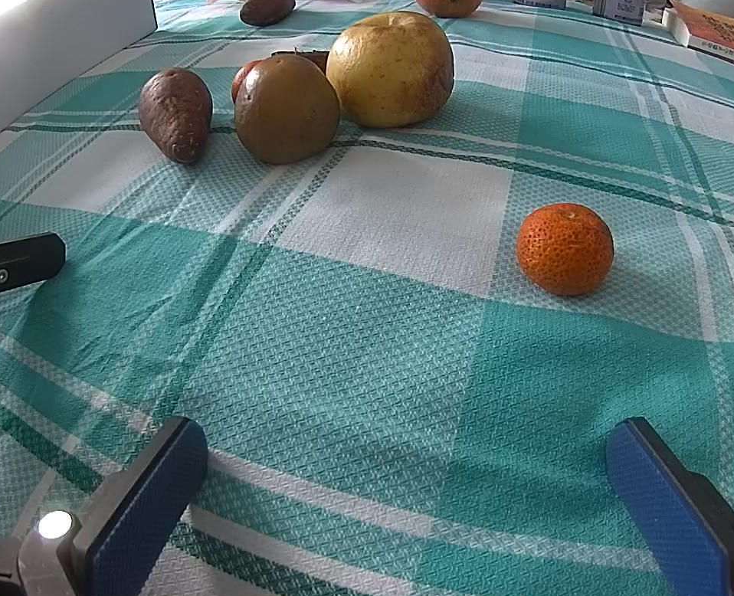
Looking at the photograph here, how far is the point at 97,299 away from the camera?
0.489 feet

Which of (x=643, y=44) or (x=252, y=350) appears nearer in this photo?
(x=252, y=350)

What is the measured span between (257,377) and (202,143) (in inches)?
5.08

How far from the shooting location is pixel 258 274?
0.501 ft

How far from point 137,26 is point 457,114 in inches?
16.24

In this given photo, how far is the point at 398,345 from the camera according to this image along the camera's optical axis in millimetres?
130

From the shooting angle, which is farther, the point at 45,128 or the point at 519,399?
the point at 45,128

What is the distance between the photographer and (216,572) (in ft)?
0.291

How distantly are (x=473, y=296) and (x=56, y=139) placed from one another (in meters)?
0.295

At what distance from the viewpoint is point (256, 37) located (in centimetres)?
36.6

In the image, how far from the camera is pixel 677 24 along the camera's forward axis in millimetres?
393

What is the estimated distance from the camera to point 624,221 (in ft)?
0.544

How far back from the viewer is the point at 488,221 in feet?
0.548

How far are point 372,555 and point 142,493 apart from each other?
5.0 cm

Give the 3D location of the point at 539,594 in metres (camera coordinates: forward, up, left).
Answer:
(0.081, -0.064, -0.035)

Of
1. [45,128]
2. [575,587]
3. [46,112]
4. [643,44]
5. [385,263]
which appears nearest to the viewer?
[575,587]

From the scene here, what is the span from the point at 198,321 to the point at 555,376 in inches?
4.17

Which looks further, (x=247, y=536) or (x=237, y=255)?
(x=237, y=255)

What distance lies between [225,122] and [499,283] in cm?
17.9

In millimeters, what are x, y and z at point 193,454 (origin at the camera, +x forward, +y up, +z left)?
(100, -36, 41)

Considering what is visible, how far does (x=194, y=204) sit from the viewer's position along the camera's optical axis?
0.606ft

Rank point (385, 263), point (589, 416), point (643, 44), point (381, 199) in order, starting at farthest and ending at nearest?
1. point (643, 44)
2. point (381, 199)
3. point (385, 263)
4. point (589, 416)

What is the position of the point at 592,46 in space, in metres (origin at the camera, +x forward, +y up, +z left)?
(0.337, 0.222, -0.195)
